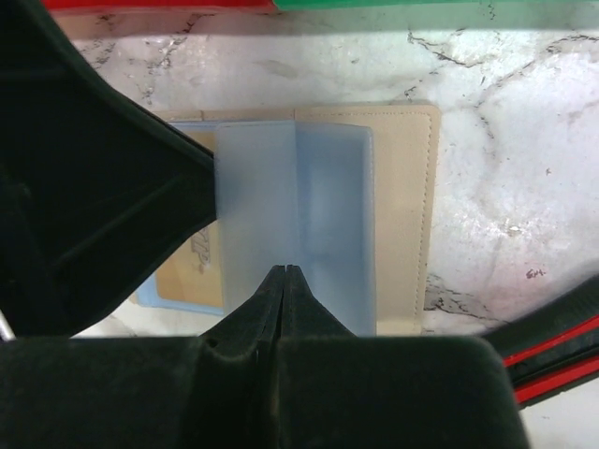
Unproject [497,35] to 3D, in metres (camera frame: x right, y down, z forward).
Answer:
(0.072, -0.071, 0.134)

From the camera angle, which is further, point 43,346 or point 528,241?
point 528,241

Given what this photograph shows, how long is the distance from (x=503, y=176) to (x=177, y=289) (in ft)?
0.527

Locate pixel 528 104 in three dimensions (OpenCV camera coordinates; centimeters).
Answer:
(8.6, -4.7, 13.9)

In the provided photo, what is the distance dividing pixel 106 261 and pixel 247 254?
68mm

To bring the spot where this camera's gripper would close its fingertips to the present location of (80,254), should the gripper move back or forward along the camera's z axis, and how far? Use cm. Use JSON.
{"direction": "back", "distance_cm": 5.7}

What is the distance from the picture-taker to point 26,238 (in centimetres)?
7.2

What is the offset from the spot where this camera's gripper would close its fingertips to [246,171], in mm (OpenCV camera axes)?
(-17, -43, 4)

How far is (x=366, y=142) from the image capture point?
0.145 metres

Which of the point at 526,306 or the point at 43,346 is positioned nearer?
the point at 43,346

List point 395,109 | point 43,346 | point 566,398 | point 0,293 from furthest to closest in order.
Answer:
1. point 566,398
2. point 395,109
3. point 0,293
4. point 43,346

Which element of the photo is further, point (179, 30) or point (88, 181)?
point (179, 30)

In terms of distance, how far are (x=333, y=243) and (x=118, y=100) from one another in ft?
0.328

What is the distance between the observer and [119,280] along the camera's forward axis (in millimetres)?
103

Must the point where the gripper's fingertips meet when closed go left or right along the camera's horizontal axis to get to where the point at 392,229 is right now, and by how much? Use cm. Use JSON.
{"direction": "right", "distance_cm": 4.6}

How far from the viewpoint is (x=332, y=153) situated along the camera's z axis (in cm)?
14.8

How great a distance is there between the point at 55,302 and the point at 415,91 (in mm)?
139

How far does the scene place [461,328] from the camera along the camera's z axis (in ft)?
0.565

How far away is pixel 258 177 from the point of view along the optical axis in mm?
153

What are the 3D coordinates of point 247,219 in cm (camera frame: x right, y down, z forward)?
(-2.3, -0.3, 15.8)

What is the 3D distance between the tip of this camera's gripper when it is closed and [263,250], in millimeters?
19

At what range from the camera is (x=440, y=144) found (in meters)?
0.150

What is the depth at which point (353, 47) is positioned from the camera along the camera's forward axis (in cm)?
14.6

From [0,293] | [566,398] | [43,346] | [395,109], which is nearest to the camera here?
[43,346]

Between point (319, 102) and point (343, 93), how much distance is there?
0.010 meters

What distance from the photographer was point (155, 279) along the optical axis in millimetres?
191

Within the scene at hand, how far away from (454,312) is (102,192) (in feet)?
0.501
